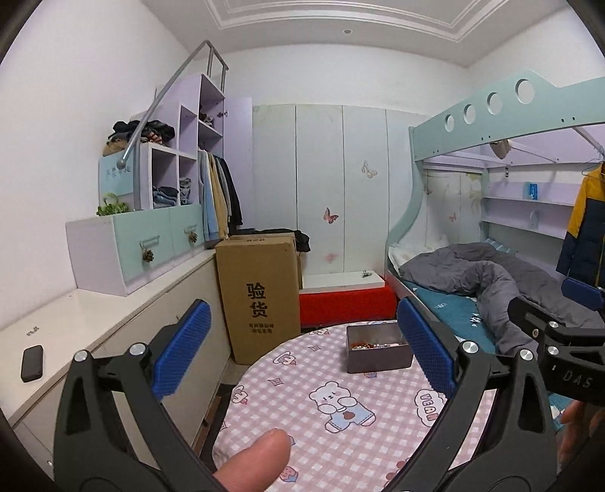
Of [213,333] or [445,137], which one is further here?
[445,137]

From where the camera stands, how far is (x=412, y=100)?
5.856 ft

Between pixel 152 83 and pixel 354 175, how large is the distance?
1.785 m

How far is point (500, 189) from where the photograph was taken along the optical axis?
1.629 m

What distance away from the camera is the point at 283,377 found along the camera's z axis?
42.2cm

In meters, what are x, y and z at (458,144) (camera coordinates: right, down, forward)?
(0.965, -0.561, 1.150)

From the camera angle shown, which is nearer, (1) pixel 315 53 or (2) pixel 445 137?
(2) pixel 445 137

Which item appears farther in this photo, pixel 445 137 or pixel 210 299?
pixel 445 137

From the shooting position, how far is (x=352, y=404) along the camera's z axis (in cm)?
33.4

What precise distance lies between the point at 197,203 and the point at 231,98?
1025mm

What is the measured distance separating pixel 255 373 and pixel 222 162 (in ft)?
4.876

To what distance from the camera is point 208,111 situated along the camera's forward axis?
1.668m

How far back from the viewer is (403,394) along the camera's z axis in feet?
1.098

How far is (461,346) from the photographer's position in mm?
63

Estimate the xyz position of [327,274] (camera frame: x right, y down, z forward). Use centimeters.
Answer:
(19.4, 34.4, 195.8)

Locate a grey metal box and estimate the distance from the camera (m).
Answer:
(378, 350), 0.406 m

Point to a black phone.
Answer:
(32, 363)

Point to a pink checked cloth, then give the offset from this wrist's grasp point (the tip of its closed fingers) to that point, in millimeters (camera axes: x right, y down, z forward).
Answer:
(321, 412), offset (30, 276, 189)

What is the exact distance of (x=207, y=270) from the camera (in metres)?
1.163

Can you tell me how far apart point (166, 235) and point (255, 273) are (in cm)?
52.2
